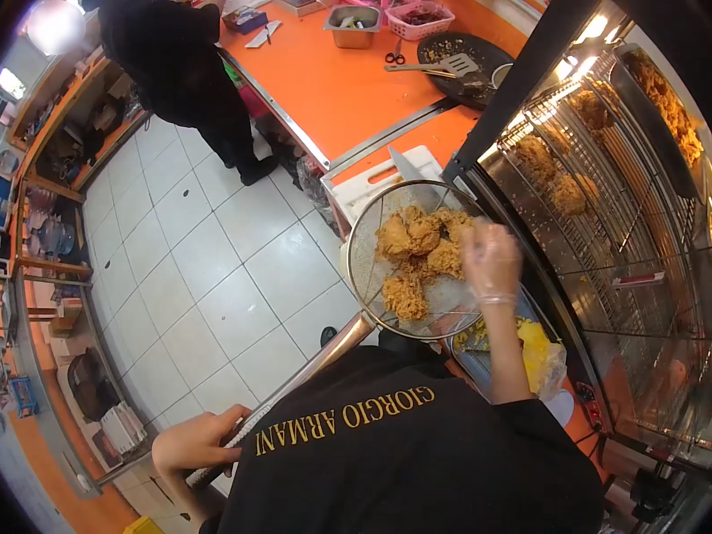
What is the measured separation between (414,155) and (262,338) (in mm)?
1240

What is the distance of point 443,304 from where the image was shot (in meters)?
0.514

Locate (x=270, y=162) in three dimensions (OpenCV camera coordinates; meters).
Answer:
(-0.508, -0.617, 1.476)

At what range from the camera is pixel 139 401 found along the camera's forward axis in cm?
128.8

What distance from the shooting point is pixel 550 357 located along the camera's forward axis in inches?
18.14

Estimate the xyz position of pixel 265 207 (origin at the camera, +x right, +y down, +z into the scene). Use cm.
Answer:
(-53.0, -34.5, 151.0)

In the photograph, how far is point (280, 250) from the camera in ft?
4.870

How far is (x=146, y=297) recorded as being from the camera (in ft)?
4.725

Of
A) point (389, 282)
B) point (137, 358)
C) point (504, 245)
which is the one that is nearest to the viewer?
point (504, 245)

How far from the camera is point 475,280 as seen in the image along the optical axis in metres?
0.370

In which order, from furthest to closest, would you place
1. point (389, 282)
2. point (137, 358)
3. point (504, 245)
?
point (137, 358) > point (389, 282) > point (504, 245)

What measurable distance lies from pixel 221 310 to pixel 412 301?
132.4 cm

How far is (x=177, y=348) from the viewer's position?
1.390 m

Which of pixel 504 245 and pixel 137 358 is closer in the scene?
pixel 504 245

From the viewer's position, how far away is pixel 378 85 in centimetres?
62.7

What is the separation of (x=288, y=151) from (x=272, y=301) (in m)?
0.829

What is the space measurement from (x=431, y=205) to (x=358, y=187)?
0.168 metres

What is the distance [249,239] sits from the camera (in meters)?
1.499

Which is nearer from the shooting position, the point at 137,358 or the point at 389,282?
the point at 389,282

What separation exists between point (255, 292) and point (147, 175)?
53.22 inches

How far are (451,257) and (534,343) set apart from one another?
293 millimetres

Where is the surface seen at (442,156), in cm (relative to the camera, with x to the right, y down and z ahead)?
(20.7, -26.5, 59.6)
